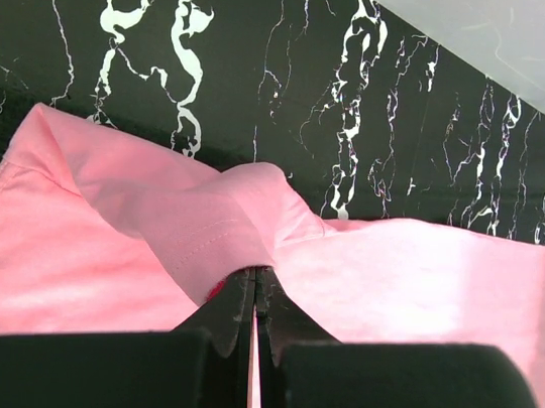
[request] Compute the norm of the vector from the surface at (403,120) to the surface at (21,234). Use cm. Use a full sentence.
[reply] The 3D distance between the surface at (403,120) and the surface at (21,234) comes to 29.6 centimeters.
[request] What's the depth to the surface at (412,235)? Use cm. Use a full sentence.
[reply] The distance from the camera to the surface at (412,235) is 35.3 centimeters.
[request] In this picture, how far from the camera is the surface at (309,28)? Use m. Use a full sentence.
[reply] The z-distance from the camera to the surface at (309,28) is 0.290 meters.
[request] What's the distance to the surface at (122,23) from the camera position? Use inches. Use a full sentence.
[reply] The camera sees the surface at (122,23) at a depth of 8.9 inches.
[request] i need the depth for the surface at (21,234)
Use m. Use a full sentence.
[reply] Looking through the camera, the surface at (21,234) is about 0.202 meters away.
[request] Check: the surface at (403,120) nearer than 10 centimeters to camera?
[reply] No
